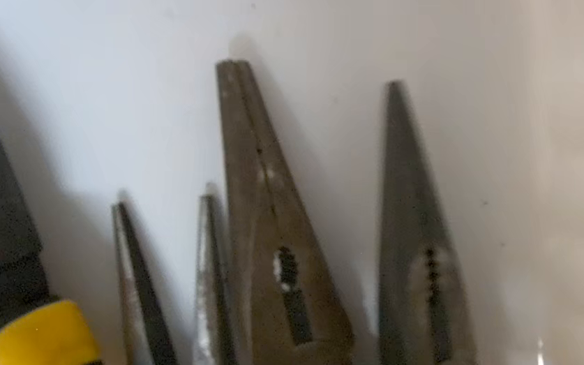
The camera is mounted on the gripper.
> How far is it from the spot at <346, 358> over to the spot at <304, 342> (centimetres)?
About 1.0 centimetres
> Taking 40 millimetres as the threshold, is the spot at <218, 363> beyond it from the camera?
Yes
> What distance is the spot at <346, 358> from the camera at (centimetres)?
About 9.1 centimetres
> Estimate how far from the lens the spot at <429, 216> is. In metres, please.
About 0.079 metres
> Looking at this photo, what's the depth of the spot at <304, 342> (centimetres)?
About 8.8 centimetres
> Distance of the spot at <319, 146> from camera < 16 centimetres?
Yes
